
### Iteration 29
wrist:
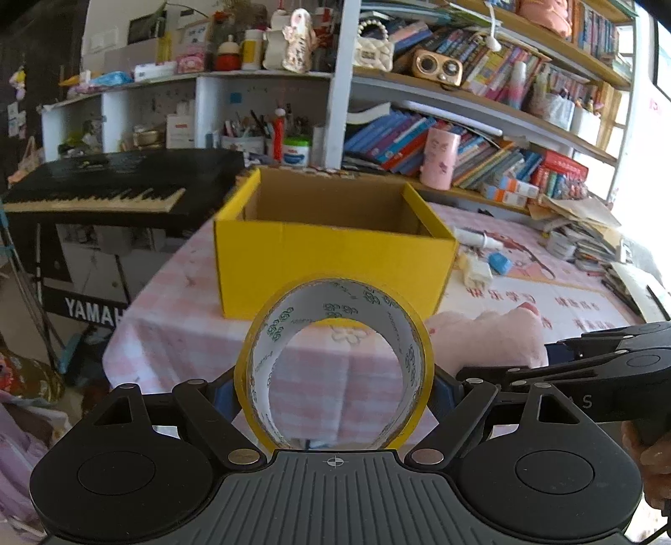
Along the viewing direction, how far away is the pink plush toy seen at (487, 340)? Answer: 6.8 in

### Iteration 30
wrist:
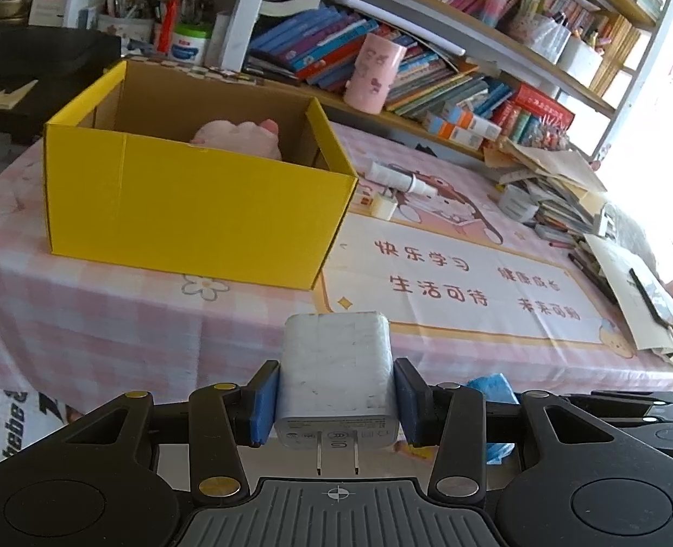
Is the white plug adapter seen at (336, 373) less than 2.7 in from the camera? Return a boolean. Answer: False
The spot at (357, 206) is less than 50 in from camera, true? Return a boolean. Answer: True

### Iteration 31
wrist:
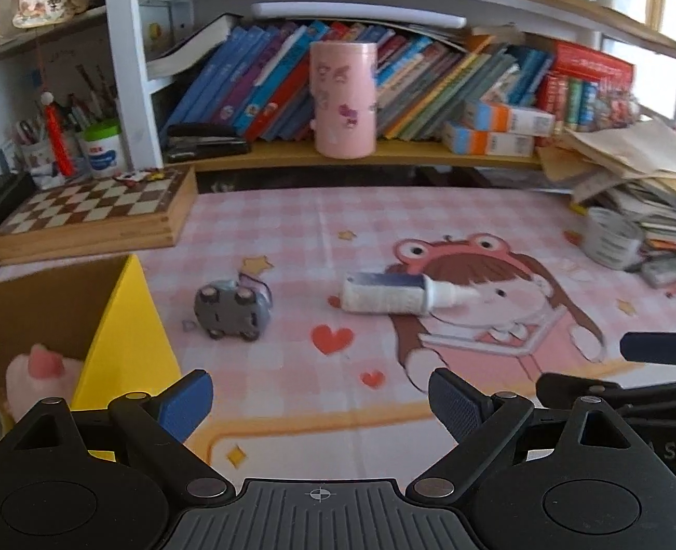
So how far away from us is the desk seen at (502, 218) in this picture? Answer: 18.5 in
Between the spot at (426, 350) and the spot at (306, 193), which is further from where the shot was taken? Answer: The spot at (306, 193)
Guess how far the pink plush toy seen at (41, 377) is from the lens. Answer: 6.1 in
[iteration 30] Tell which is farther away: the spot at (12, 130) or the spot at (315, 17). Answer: The spot at (315, 17)
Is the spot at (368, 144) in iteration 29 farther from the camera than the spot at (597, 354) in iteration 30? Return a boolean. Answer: True
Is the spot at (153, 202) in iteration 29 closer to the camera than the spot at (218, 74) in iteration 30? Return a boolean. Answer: True
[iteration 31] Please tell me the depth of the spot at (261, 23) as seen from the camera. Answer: 18.7 in
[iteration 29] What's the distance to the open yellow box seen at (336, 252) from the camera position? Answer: 11.2 in
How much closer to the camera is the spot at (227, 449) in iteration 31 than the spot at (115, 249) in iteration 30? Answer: 2.5 in
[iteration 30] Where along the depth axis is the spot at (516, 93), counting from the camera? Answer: 34.9 in
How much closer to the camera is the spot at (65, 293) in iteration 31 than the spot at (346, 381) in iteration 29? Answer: 5.5 in
